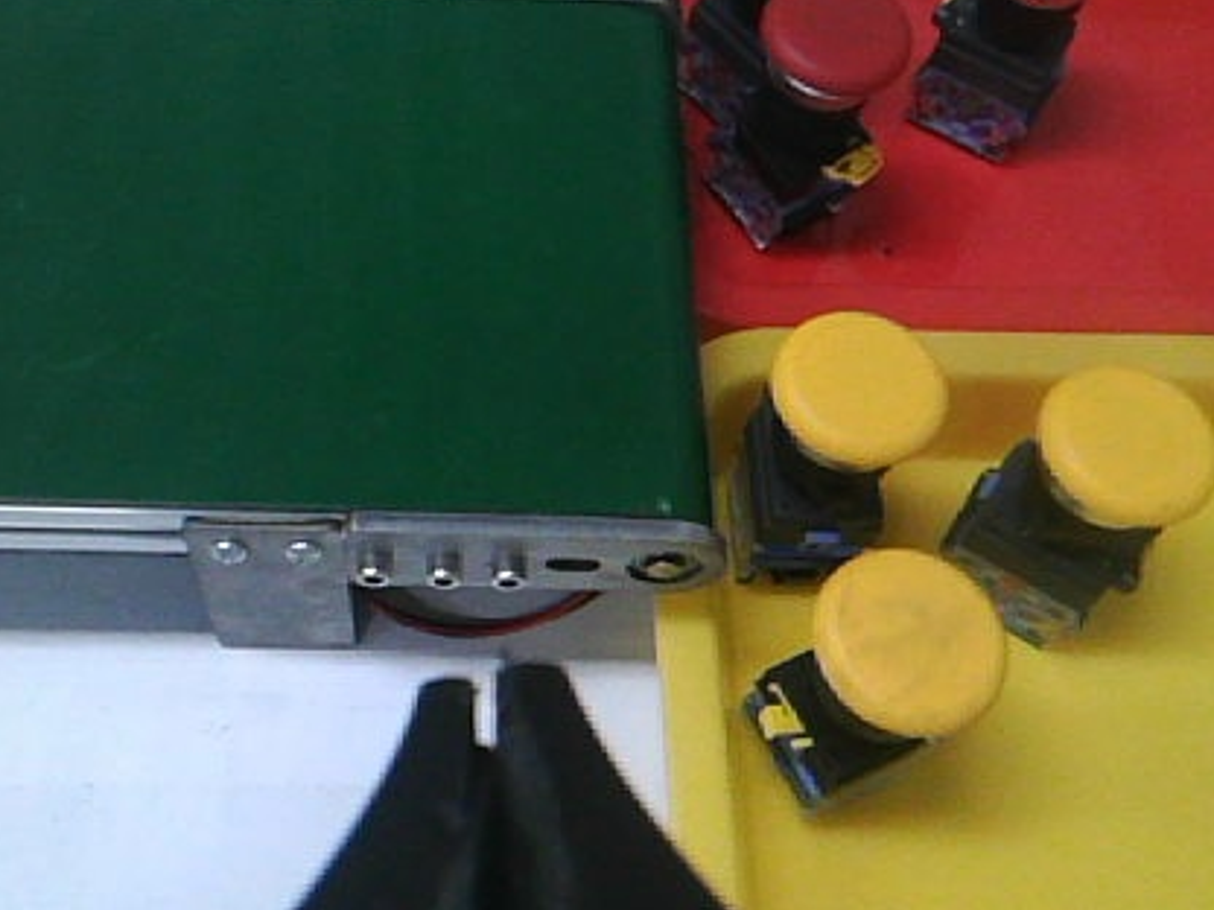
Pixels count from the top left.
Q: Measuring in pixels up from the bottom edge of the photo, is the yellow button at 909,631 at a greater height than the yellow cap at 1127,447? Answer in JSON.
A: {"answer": "no"}
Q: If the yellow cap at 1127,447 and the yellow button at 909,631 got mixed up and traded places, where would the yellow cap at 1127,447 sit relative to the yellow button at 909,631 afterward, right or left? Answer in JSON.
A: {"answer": "left"}
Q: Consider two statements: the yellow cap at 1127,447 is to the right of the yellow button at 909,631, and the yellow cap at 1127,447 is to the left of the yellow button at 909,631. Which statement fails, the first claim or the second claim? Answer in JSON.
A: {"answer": "the second claim"}
